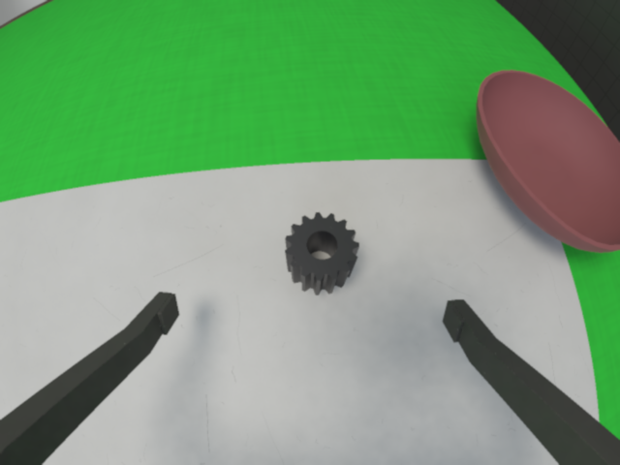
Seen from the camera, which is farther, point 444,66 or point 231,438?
point 444,66

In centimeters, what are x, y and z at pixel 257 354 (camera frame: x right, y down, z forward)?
(-2.4, 5.5, 13.8)

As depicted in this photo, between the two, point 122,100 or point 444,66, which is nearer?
point 122,100

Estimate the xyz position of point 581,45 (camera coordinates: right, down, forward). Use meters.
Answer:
(0.466, -0.322, 0.345)

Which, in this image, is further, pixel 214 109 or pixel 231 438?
pixel 214 109

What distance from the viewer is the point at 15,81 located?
0.25 meters

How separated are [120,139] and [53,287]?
0.364 feet

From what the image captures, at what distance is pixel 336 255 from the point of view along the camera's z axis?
13.5 centimetres

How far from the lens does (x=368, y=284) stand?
15.3 centimetres

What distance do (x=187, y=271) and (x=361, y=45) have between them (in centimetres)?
23.2

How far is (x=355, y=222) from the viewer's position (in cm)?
16.8

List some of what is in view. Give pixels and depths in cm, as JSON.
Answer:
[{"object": "gear", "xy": [321, 241], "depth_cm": 15.0}, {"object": "bowl", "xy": [552, 158], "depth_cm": 19.2}]

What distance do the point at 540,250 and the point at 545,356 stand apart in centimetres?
6.4

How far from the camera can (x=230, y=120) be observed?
201 mm

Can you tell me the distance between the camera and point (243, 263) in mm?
157

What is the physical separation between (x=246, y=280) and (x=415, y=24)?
0.30 meters

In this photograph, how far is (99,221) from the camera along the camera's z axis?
166mm

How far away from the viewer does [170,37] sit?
0.847ft
